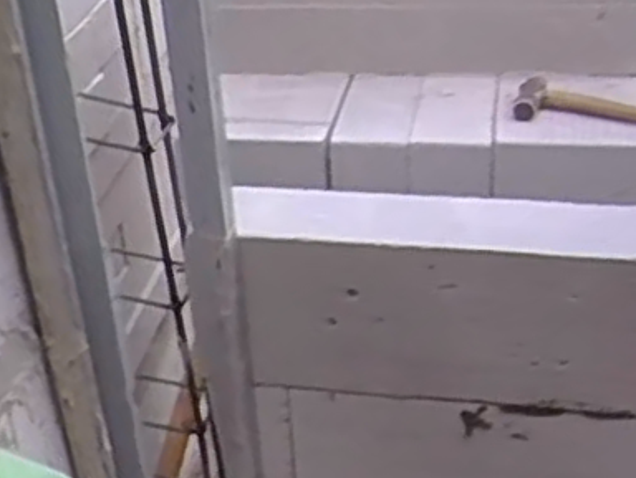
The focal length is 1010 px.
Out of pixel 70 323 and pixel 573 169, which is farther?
pixel 573 169

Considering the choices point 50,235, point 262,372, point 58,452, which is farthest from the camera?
point 262,372

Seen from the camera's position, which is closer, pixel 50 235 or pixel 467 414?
pixel 50 235

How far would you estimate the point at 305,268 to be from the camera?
3.396ft

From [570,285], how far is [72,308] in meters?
0.470

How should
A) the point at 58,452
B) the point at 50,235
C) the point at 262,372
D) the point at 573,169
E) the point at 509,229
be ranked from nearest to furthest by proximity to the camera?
the point at 50,235, the point at 58,452, the point at 509,229, the point at 262,372, the point at 573,169

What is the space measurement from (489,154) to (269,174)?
0.909ft

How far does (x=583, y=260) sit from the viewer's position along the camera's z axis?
948mm

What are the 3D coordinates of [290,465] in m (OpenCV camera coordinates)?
(-0.033, 0.272, 1.196)

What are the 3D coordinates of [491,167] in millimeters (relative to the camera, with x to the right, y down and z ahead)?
(212, -87, 1238)

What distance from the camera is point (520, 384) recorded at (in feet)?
3.472

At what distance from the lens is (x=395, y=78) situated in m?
1.401

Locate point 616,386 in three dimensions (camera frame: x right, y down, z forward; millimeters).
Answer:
(307, 151, 1028)

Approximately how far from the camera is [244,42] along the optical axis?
4.733 feet

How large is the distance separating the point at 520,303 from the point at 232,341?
0.302m

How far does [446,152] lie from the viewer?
47.97 inches

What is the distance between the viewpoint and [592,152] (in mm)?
1201

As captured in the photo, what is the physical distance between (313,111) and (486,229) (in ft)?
1.285

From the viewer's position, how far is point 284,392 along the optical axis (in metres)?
1.140

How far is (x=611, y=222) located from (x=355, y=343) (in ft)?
0.964

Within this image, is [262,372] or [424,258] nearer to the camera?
[424,258]

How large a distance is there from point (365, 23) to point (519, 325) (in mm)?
553

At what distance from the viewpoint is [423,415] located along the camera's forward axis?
1118 millimetres
